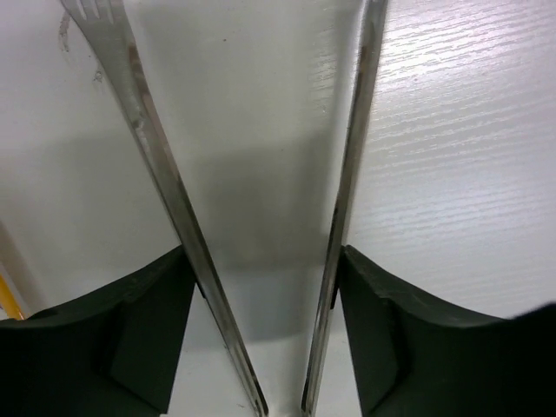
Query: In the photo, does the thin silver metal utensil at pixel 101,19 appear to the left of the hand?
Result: Yes.
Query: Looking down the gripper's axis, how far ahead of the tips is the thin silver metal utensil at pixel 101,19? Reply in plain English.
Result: The along-axis distance from the fingertips to the thin silver metal utensil at pixel 101,19 works out to 42 millimetres.
